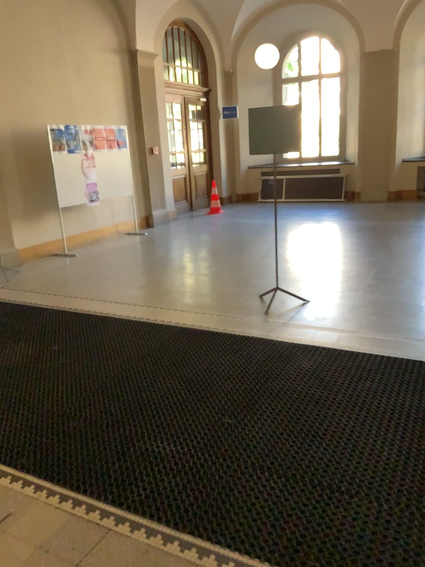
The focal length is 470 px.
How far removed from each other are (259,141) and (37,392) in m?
2.79

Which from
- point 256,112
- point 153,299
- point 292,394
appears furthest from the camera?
point 153,299

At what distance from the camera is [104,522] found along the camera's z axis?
2006 mm

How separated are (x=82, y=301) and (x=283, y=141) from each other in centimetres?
258

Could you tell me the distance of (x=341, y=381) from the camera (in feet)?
10.0

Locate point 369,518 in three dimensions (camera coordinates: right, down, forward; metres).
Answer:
(0.65, 0.99, 1.95)

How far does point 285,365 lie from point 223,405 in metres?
0.66

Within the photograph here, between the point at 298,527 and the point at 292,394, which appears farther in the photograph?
the point at 292,394

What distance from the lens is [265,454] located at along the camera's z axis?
2.39m

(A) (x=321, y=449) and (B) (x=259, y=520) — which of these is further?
(A) (x=321, y=449)

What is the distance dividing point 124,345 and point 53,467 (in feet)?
4.99

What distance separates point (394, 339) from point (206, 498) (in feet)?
7.12

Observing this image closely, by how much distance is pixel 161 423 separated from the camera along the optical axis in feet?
8.89

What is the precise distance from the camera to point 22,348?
390 centimetres

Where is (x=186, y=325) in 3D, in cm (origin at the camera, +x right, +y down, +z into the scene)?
(-23, 43, 419)

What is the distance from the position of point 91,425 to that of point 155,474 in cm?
61

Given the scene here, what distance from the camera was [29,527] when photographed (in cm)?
201

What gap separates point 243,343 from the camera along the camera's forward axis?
12.3 ft

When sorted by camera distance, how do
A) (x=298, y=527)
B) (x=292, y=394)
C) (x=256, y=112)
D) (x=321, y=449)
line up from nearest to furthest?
1. (x=298, y=527)
2. (x=321, y=449)
3. (x=292, y=394)
4. (x=256, y=112)

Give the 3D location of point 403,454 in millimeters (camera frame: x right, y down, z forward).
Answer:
(938, 867, 2328)

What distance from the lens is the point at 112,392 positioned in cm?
308

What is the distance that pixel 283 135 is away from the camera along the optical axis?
418cm

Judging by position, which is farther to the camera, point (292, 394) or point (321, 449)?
point (292, 394)
